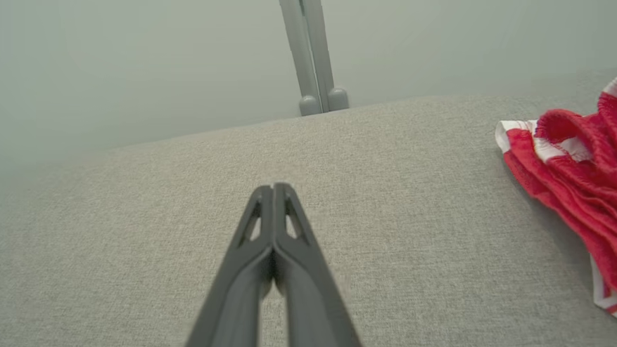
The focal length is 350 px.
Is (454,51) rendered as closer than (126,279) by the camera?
No

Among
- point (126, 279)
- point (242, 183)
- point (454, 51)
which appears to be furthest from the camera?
point (454, 51)

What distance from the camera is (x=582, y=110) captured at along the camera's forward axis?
0.333 m

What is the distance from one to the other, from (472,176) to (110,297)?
0.955 feet

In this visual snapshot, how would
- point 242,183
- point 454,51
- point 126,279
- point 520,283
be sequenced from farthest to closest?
point 454,51 → point 242,183 → point 126,279 → point 520,283

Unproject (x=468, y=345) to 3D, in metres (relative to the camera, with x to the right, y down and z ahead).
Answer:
(0.082, 0.089, 0.190)

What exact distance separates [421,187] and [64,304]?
29.5 cm

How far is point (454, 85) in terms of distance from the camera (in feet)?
2.258

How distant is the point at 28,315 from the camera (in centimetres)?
24.6

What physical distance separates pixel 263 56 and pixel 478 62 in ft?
1.280

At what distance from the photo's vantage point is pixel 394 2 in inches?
23.96

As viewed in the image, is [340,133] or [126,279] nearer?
[126,279]

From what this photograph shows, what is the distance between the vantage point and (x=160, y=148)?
42.4 centimetres

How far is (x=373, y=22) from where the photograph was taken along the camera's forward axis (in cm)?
62.6

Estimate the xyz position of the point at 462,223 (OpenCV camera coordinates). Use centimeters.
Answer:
(10.2, 3.4, 24.7)

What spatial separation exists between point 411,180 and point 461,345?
12.8cm

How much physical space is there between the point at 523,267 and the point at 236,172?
0.239 meters

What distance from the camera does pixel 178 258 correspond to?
0.262 m

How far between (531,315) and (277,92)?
58.3cm

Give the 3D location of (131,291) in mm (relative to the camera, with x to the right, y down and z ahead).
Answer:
(-133, 90, 247)

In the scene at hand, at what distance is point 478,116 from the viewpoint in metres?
0.348

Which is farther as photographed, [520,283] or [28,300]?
[28,300]

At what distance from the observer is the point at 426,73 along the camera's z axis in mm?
676
